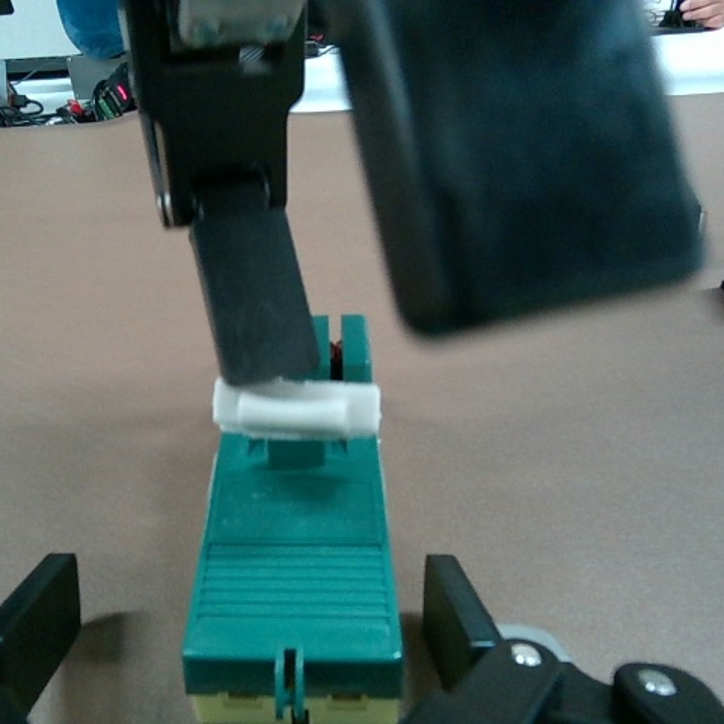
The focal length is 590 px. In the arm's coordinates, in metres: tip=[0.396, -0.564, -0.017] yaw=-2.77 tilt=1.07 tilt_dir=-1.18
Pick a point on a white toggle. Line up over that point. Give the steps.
White toggle: at (297, 411)
Spot straight below the gripper: (250, 589)
Gap right in the image ~ 0.015 m
Gap up in the image ~ -0.002 m
Image right, in the arm's axes = (cos(yaw), sin(yaw)) = (cos(-2.77), sin(-2.77)) = (-0.932, -0.363)
Image up, in the arm's axes = (-sin(yaw), cos(yaw)) = (0.363, -0.932)
Move = gap right * image right + gap up * image up = 0.015 * (-0.932, -0.363) + (-0.002) * (0.363, -0.932) = (-0.015, -0.004) m
New position = tip + move = (0.396, -0.564) + (-0.015, -0.004) = (0.381, -0.568) m
Distance to move = sqrt((-0.015)**2 + (-0.004)**2) = 0.016 m
Lined up before the move (within 0.02 m)? 0.016 < 0.02, so yes
